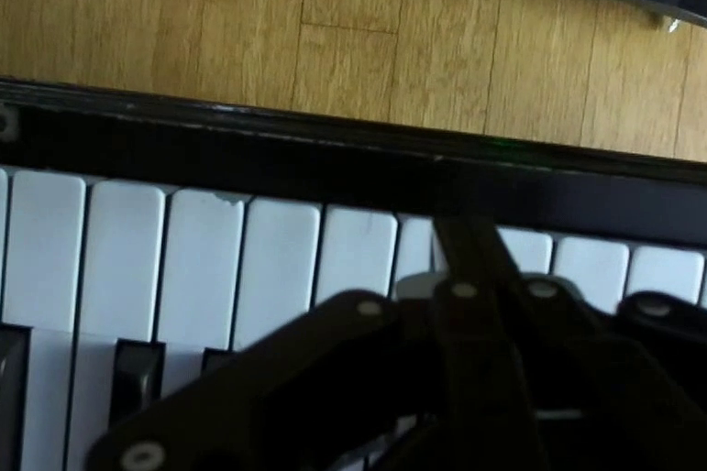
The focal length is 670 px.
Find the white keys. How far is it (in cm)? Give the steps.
Position in the image: (277, 260)
Edge pixels: (241, 273), (312, 282)
Span in the image = sqrt((312 - 241)^2 + (282 - 273)^2) = 72 px
True span ≈ 2.2 cm
Depth = focal length * true span / span in the image = 670 * 2.2 / 72 = 20.5 cm
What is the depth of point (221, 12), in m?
0.919
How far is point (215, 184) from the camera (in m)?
0.213
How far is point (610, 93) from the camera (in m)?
0.944
